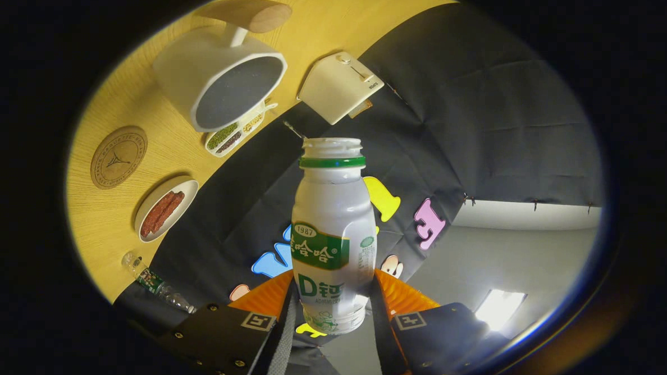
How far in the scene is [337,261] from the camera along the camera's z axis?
0.093 m

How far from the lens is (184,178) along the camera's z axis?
1.200 ft

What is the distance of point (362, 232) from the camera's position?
9.6 centimetres

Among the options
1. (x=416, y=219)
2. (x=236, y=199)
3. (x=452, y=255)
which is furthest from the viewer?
(x=452, y=255)

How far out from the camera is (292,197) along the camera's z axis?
808 millimetres

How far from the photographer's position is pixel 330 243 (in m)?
0.091

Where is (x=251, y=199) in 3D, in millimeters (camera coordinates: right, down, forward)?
(-351, 56, 737)

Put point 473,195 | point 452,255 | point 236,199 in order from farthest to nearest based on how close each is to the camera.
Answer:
point 452,255 → point 473,195 → point 236,199

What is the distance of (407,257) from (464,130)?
3.448 ft

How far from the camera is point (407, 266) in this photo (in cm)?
113.9

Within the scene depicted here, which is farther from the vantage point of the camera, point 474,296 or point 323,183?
point 474,296

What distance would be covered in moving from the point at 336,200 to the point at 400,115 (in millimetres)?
1184

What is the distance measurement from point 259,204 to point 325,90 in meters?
0.574

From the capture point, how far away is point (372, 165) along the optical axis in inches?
38.68

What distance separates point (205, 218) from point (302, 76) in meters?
0.730

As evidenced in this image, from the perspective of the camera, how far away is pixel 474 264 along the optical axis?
1398 millimetres

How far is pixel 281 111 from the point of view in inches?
26.46

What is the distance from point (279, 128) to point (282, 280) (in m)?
0.798

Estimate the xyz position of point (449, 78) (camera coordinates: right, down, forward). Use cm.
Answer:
(56.4, -63.2, 61.3)

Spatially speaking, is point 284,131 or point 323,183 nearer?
point 323,183

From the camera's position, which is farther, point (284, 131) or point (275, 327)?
point (284, 131)

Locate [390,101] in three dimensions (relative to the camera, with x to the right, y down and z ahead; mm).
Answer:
(360, -642, 1027)

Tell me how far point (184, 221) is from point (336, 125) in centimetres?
90.0
